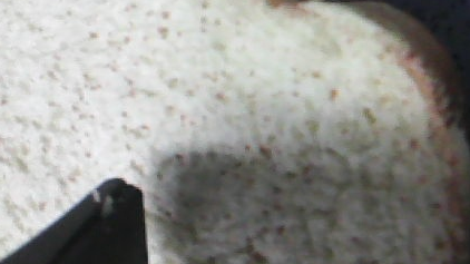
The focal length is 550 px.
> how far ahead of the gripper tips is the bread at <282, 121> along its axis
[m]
0.005 m
